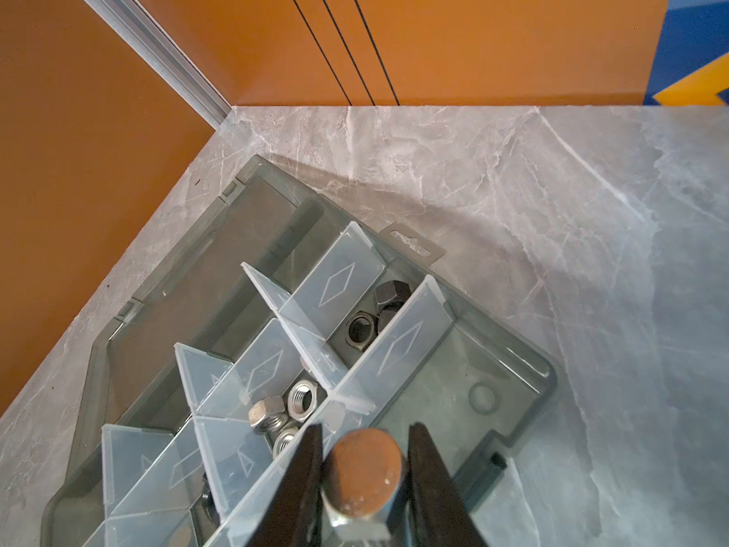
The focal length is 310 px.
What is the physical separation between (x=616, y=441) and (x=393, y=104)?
0.314 m

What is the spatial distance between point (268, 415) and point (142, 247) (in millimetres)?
408

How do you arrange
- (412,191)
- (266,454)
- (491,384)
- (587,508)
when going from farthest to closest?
(412,191) > (266,454) > (491,384) > (587,508)

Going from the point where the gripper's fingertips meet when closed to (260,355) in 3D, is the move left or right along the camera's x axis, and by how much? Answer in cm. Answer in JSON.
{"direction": "left", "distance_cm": 6.4}

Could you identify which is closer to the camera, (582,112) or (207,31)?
(582,112)

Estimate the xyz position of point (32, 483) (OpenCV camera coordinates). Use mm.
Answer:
(-362, 214, 341)

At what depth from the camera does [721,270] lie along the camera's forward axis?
0.143 metres

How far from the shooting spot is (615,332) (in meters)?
0.152

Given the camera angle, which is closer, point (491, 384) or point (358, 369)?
point (358, 369)

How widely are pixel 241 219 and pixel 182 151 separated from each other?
0.972ft

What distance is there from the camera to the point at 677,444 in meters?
0.127

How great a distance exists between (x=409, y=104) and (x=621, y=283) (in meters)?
0.243

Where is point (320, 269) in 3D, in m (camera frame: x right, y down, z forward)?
(-0.028, -0.003, 0.190)

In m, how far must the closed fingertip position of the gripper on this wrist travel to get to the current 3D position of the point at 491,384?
0.100

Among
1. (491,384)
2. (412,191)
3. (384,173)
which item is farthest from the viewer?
(384,173)

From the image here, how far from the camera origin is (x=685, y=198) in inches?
6.37

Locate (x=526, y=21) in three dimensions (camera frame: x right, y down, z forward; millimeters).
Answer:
(105, -153, 194)

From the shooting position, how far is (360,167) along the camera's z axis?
303 millimetres

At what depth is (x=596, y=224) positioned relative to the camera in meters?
0.177

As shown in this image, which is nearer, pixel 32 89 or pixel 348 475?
pixel 348 475

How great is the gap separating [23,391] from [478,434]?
635 mm

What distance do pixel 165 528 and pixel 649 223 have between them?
0.335m

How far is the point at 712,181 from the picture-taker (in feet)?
0.522

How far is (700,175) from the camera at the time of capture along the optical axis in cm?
16.3

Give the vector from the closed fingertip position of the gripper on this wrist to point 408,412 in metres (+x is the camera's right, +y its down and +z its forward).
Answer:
(0.026, 0.028, 0.086)

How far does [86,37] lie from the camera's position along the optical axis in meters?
0.430

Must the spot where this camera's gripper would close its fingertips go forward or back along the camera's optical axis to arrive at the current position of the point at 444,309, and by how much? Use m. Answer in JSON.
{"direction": "forward", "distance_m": 0.078}
